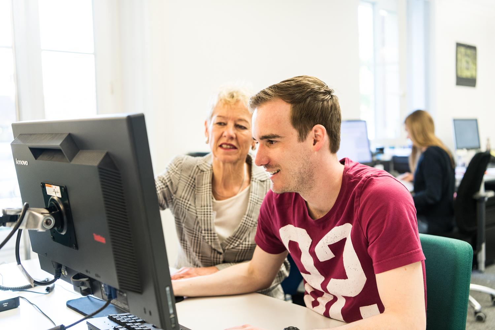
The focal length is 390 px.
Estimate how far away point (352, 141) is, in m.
3.28
